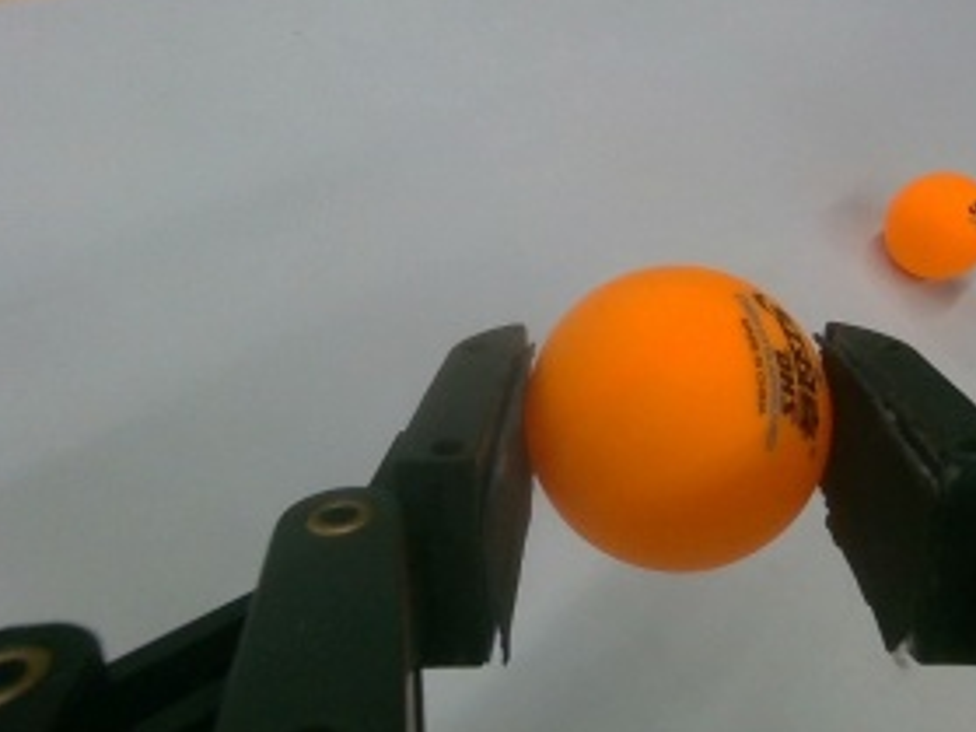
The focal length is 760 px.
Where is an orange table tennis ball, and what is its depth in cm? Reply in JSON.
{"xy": [676, 401], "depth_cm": 7.5}
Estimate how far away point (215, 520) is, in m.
0.184
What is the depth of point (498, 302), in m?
0.241
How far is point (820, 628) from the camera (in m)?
0.210
